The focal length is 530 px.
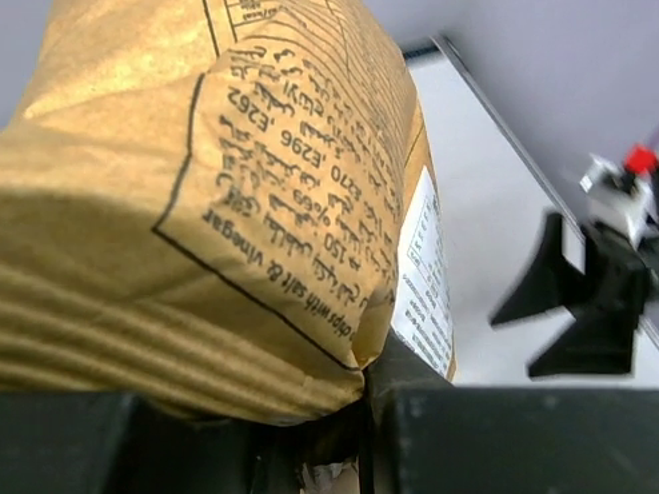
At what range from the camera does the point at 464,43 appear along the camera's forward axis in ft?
2.875

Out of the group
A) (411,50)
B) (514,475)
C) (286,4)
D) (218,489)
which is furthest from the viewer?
(411,50)

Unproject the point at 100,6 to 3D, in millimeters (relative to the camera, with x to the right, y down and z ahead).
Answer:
(-40, -43, 94)

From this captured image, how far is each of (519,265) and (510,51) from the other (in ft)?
1.129

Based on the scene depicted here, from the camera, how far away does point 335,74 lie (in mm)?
92

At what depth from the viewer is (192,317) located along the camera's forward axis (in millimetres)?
62

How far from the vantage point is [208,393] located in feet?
0.214

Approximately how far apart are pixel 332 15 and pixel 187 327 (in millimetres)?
74

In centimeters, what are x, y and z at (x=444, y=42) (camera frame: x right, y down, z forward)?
(19.5, -34.6, 87.4)

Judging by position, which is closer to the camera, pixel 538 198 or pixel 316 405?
pixel 316 405

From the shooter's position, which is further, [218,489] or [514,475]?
[218,489]

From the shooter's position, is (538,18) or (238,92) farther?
(538,18)

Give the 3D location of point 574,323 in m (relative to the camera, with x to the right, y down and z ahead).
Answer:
(0.191, 0.060, 0.398)

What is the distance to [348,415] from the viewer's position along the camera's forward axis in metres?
0.088

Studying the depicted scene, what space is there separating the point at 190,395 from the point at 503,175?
762 millimetres

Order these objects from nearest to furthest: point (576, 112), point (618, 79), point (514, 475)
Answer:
point (514, 475), point (618, 79), point (576, 112)

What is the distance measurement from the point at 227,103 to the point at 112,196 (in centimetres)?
2.4

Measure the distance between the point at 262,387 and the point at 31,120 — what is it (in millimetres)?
45

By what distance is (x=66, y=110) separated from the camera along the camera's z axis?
6.9 centimetres

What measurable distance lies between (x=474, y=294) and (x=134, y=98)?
639 millimetres

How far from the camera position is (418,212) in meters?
0.162

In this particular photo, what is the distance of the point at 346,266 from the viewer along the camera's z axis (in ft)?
0.244

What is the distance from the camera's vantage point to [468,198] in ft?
2.400
